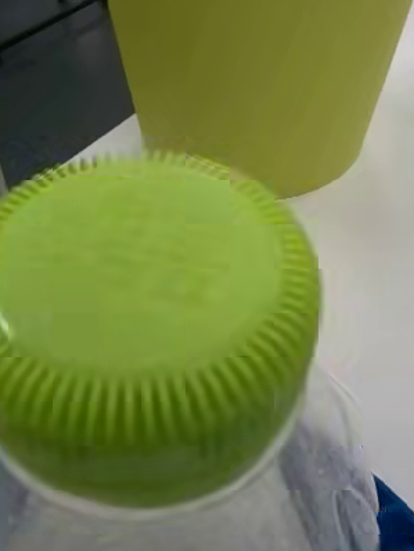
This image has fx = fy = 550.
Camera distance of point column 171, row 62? 290 mm
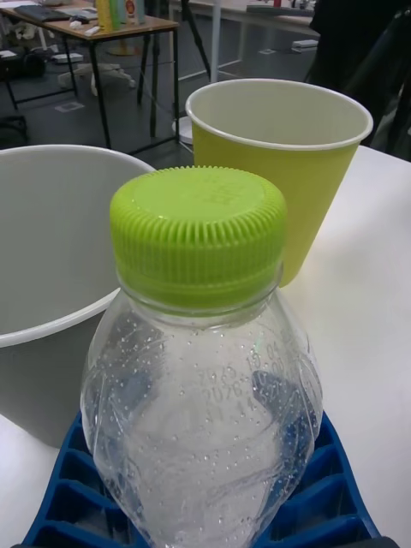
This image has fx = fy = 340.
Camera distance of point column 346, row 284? 510 mm
